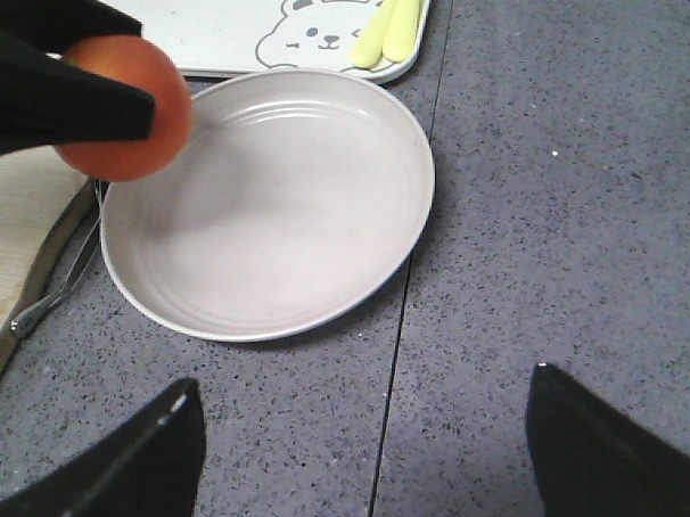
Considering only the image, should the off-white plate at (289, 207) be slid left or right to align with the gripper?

Right

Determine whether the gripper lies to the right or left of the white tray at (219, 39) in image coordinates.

Right

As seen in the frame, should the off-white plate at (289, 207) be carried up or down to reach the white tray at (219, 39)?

Up

